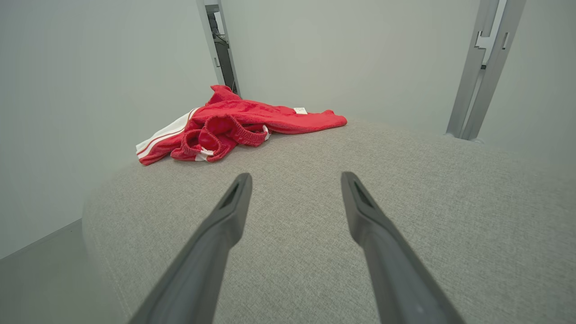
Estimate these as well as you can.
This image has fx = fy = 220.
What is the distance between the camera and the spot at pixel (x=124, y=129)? about 30.4 inches
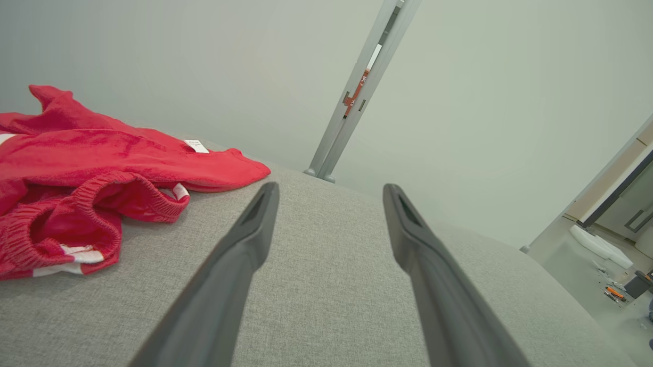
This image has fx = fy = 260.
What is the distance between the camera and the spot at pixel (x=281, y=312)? about 9.5 inches
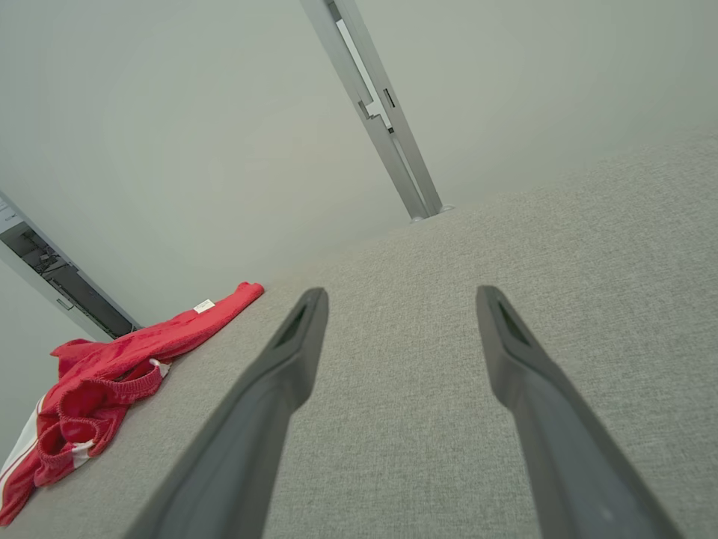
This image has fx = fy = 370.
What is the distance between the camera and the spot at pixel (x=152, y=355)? about 19.0 inches
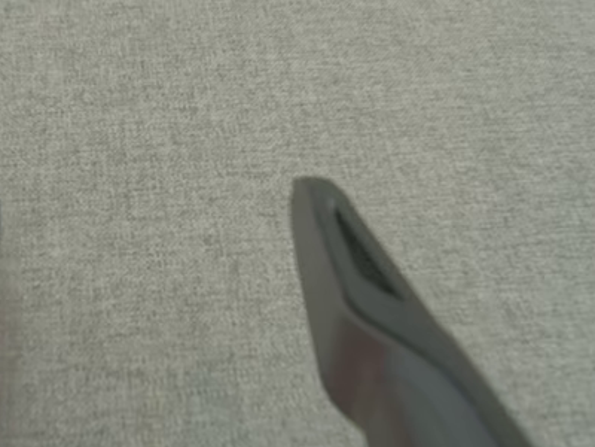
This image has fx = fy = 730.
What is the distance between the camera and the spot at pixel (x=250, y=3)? about 8.2 inches
